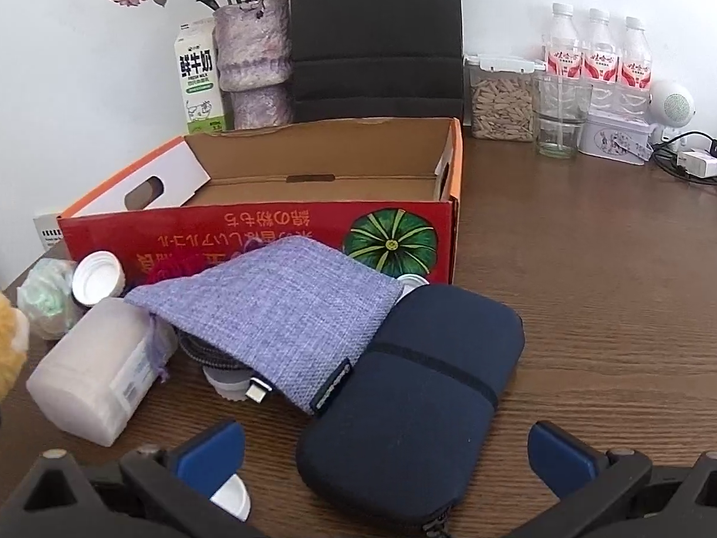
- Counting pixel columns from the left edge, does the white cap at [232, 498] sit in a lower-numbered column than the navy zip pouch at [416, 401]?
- Yes.
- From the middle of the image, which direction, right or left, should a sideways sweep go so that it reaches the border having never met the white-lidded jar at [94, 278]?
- Right.
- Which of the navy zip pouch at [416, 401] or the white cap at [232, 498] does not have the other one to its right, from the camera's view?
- The navy zip pouch.
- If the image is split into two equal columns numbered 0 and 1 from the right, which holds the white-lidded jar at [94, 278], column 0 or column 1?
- Column 1.
